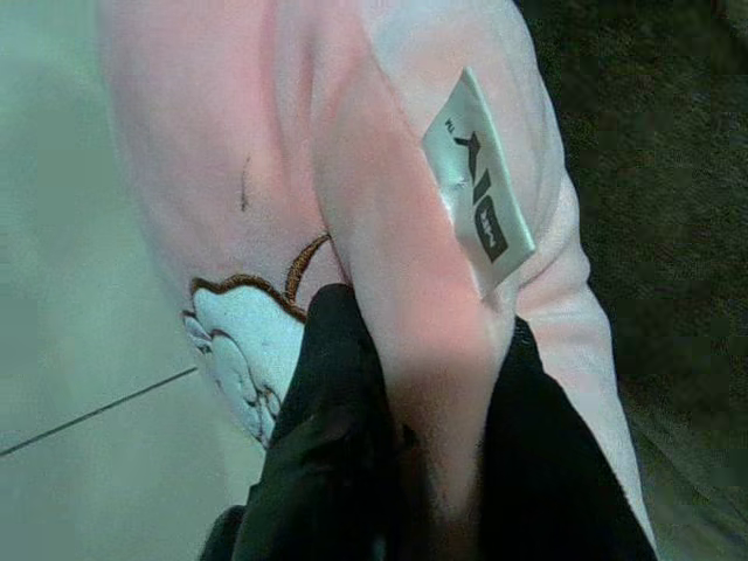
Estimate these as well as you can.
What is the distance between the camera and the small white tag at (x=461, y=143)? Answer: Somewhere near 63 millimeters.
